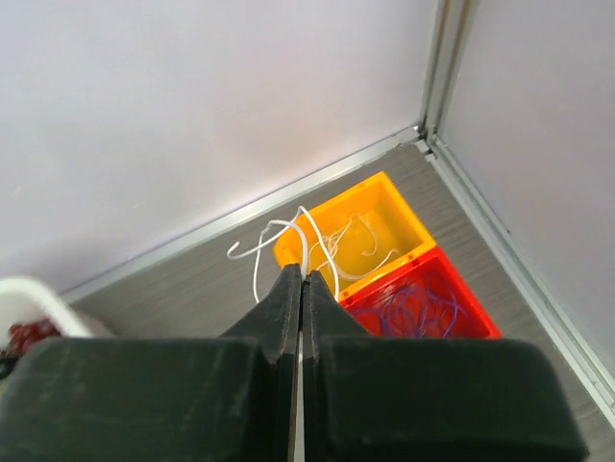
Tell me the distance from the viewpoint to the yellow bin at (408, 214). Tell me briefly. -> Close to 46.3 cm.
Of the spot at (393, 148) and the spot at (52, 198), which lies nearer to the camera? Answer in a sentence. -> The spot at (52, 198) sits closer.
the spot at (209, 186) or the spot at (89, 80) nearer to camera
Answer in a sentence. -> The nearer one is the spot at (89, 80).
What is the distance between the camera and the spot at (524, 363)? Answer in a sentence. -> It's roughly 3.4 cm from the lens.
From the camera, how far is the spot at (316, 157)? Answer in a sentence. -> It's roughly 58.0 cm from the lens.
